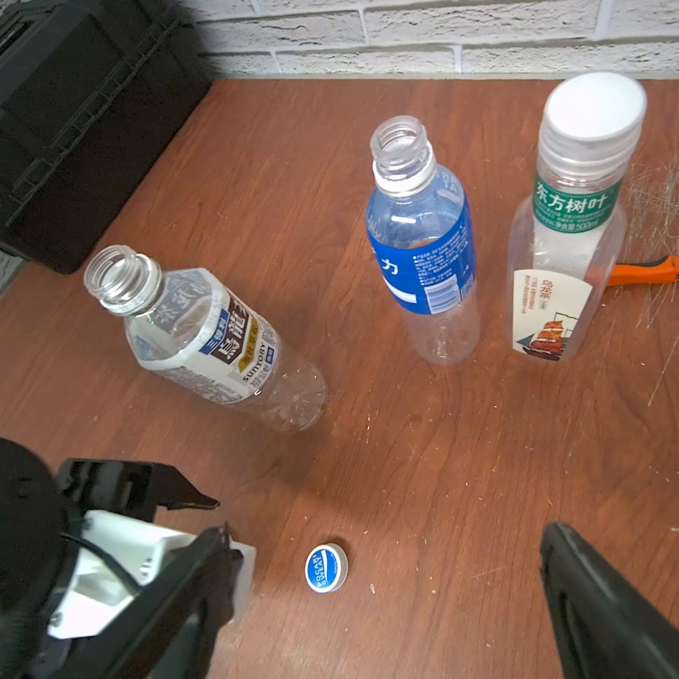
The wide white cap at [596, 108] sits, compared with the blue-labelled bottle at [422, 246], to the right in the photo.
From the jaws, the squarish bottle at [564, 252] is off to the right as seen in the photo.
Direction to move the gripper sideways, toward the white-labelled bottle at [206, 342]: left.
The answer for where the wide white cap at [596, 108] is vertically in the image relative to the blue-labelled bottle at [422, 246] is up.
the on-screen vertical direction for getting the squarish bottle at [564, 252] to the wide white cap at [596, 108] is up
Toward the white-labelled bottle at [206, 342], the wide white cap at [596, 108] must move in the image in this vertical direction: down.
